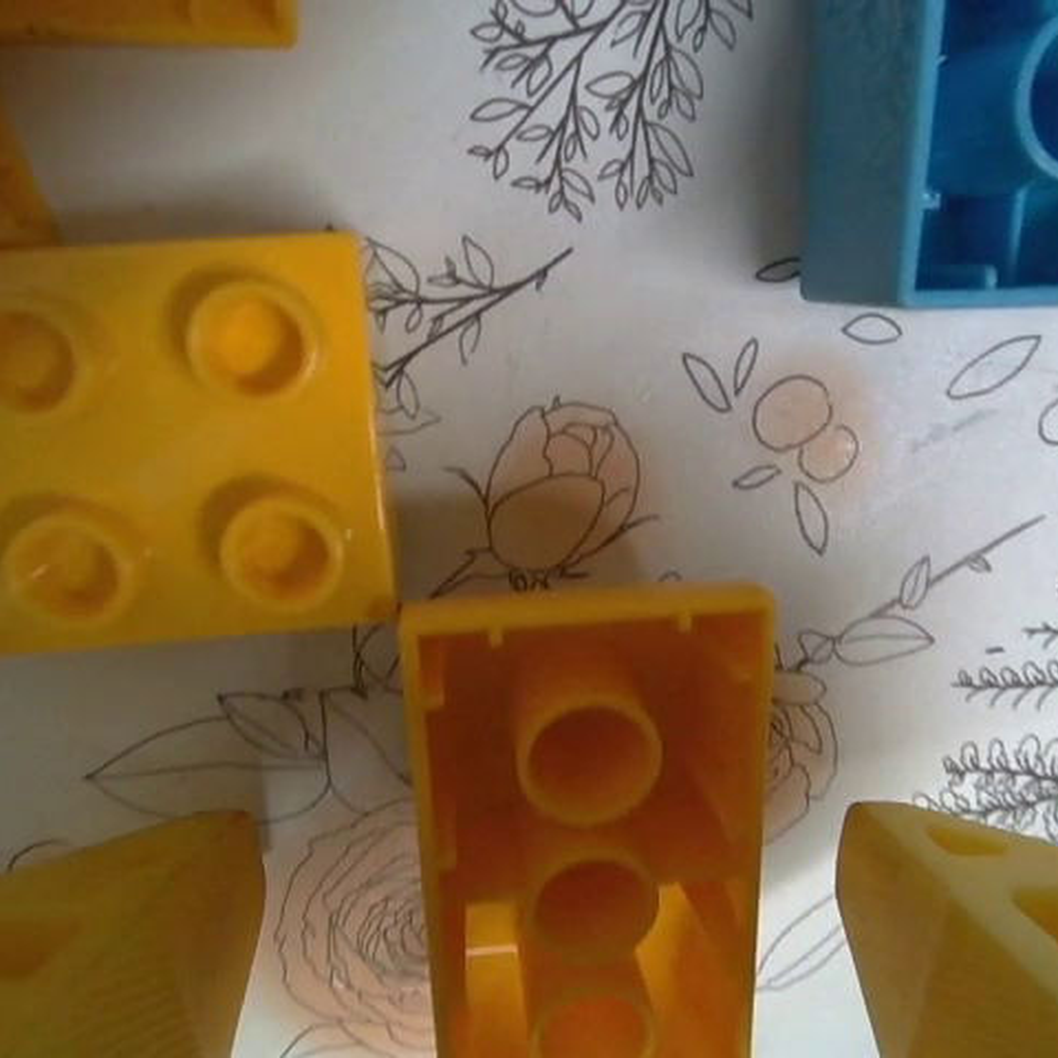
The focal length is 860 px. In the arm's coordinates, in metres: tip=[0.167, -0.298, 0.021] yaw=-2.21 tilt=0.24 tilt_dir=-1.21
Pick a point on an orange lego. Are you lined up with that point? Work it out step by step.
Orange lego: pixel (587, 726)
Going straight down, the gripper lands at: (550, 844)
Offset right in the image ~ 0.003 m
Offset up in the image ~ 0.017 m
Image right, in the arm's axes = (cos(yaw), sin(yaw)) = (cos(-2.21), sin(-2.21)) = (-0.597, -0.803)
Image up, in the arm's axes = (-sin(yaw), cos(yaw)) = (0.803, -0.597)
Move = offset right * image right + offset up * image up = 0.003 * (-0.597, -0.803) + 0.017 * (0.803, -0.597) = (0.012, -0.013) m
New position = tip + move = (0.167, -0.298) + (0.012, -0.013) = (0.179, -0.311) m
Length of the move = sqrt(0.012**2 + (-0.013)**2) = 0.018 m
Lined up (within 0.02 m)? 0.018 < 0.02, so yes
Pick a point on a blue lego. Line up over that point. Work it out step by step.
Blue lego: pixel (1015, 153)
Going straight down, the gripper lands at: (550, 844)
Offset right in the image ~ 0.035 m
Offset up in the image ~ 0.067 m
Image right, in the arm's axes = (cos(yaw), sin(yaw)) = (cos(-2.21), sin(-2.21)) = (-0.597, -0.803)
Image up, in the arm's axes = (-sin(yaw), cos(yaw)) = (0.803, -0.597)
Move = offset right * image right + offset up * image up = 0.035 * (-0.597, -0.803) + 0.067 * (0.803, -0.597) = (0.033, -0.068) m
New position = tip + move = (0.167, -0.298) + (0.033, -0.068) = (0.200, -0.366) m
Length of the move = sqrt(0.033**2 + (-0.068)**2) = 0.076 m
Lined up before the move (within 0.02 m)? 0.076 >= 0.02, so no
